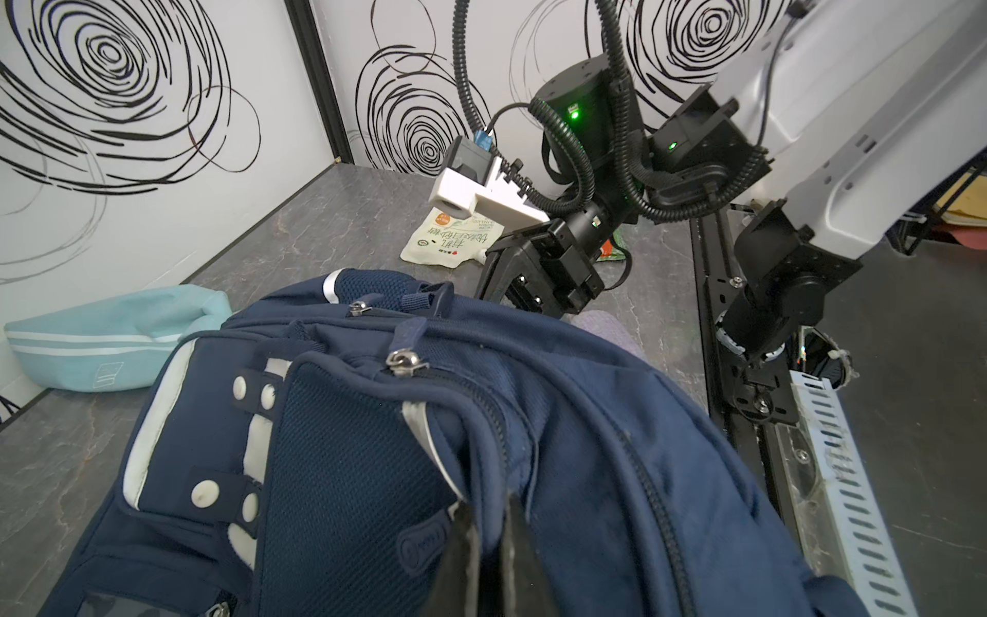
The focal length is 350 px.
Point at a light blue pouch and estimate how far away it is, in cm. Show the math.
Pixel: (101, 345)
Opposite edges: (112, 297), (133, 388)
Span in the image = √((133 − 112)² + (388 − 297)²) = 93 px
Actual span ≈ 9.9 cm
Distance from the camera = focal length × actual span ÷ span in the image = 350 × 9.9 ÷ 93 = 37.3 cm
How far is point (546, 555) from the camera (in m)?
0.097
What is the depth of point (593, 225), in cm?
28.3
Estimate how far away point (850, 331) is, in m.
0.427
